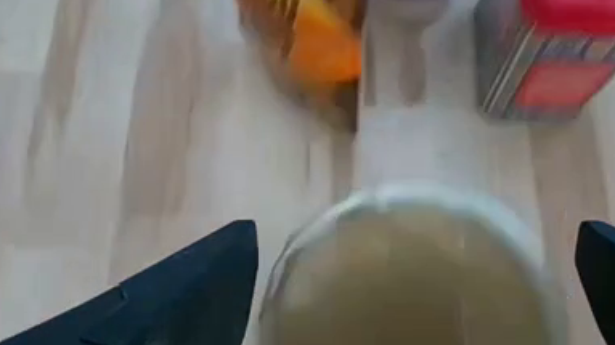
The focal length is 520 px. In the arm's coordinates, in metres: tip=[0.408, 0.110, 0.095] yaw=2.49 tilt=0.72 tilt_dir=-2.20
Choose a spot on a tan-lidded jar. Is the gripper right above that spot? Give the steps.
Tan-lidded jar: at (408, 312)
Going straight down, the gripper lands at: (419, 241)
Gap right in the picture: about -0.003 m
Gap up in the picture: about -0.015 m
Picture right, in the arm's axes = (cos(yaw), sin(yaw)) = (cos(2.49), sin(2.49)) = (-0.795, 0.606)
Picture up, in the arm's axes = (-sin(yaw), cos(yaw)) = (-0.606, -0.795)
Move = gap right * picture right + gap up * picture up = -0.003 * (-0.795, 0.606) + (-0.015) * (-0.606, -0.795) = (0.011, 0.010) m
New position = tip + move = (0.408, 0.110) + (0.011, 0.010) = (0.419, 0.120) m
Length of the move = sqrt(0.011^2 + 0.010^2) = 0.015 m
Lined up (within 0.02 m)? 0.015 < 0.02, so yes
